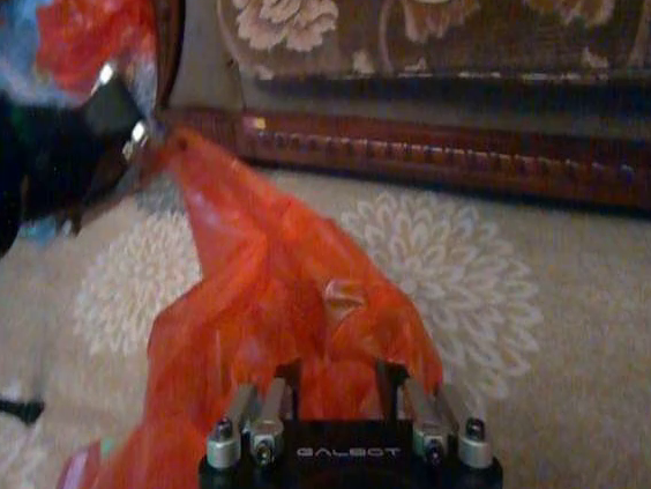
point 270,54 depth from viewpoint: 65.7 cm.
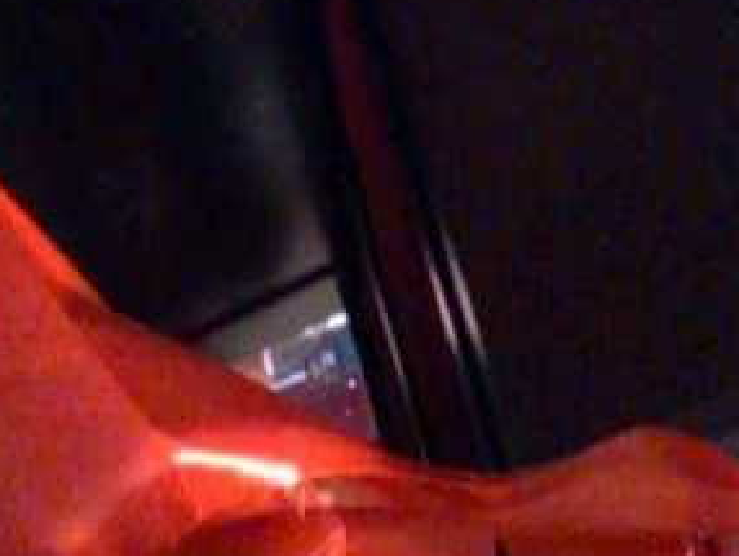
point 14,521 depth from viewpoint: 17.6 cm.
